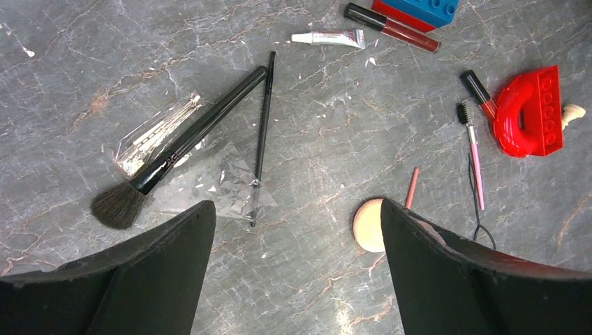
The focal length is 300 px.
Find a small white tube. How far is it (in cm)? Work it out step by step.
Location: (350, 38)
Edge pixels: (291, 39), (364, 39)
Size in the image = 364 - 291 = 73 px
True size ~ 7.1 cm
Distance = focal length * true size / size in the image = 300 * 7.1 / 73 = 29.2 cm
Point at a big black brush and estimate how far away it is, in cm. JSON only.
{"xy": [116, 206], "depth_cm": 24.6}
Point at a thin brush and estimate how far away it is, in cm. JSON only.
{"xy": [461, 108], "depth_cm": 32.6}
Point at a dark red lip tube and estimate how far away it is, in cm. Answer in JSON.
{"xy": [469, 79], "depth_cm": 31.5}
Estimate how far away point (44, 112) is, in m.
0.238
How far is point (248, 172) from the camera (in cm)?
28.3
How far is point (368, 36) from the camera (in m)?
0.291
